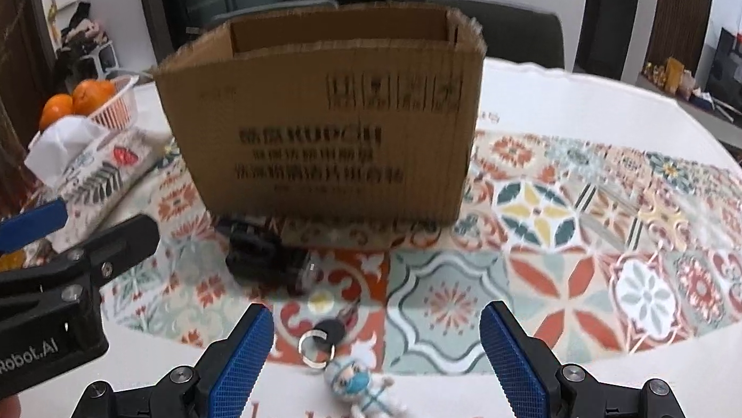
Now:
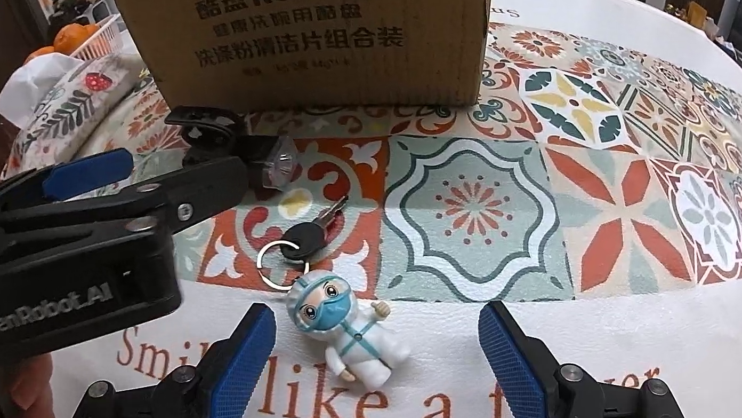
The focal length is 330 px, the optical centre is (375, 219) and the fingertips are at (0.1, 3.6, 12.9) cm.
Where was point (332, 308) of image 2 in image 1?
[358, 380]
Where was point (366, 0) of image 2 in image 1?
[378, 149]
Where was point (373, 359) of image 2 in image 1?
[383, 412]
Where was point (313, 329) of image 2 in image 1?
[344, 394]
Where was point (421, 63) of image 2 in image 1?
[415, 195]
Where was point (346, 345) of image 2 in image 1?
[366, 403]
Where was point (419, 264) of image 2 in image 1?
[412, 349]
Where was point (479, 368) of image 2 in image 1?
out of view
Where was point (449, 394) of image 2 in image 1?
out of view
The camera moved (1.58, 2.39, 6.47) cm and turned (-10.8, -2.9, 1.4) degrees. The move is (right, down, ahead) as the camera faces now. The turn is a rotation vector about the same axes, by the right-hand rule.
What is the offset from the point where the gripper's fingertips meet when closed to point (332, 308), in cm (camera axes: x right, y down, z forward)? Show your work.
In image 1: (358, 380)
Lens distortion: small
Corrected for the turn = (358, 380) rotated by (10.8, 2.9, -1.4) degrees = (378, 309)
Parallax in x = 378 − 332 = 46 px
Pixels from centre = 378 − 375 = 3 px
Depth = (focal length × move right − pixels from centre × move ahead) / parallax = (330 × 1.58 − 3 × 6.47) / 46 = (521.4 − 19.41) / 46 = 501.99 / 46 = 10.9 cm
Right of the camera = (x − centre x) × depth / focal length = (332 − 375) × 10.9 / 330 = -1.4 cm
Down from the camera = (y − centre y) × depth / focal length = (308 − 219) × 10.9 / 330 = 2.9 cm
Offset = (right, down, depth) − fingertips = (-1.4, 2.9, 10.9) − (0.1, 3.6, 12.9) = (-1.5, -0.7, -2.0) cm
Would the fingertips close on that exact spot? maybe
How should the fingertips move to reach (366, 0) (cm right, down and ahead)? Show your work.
In image 1: (378, 149)
Lens distortion: too large to triangulate
Depth ≈ 14.1 cm
Right of the camera ≈ -0.5 cm
Down from the camera ≈ -11.2 cm
Offset = (right, down, depth) − fingertips = (-0.5, -11.2, 14.1) − (0.1, 3.6, 12.9) = (-0.6, -14.8, 1.2) cm
Would the fingertips close on that exact spot? no
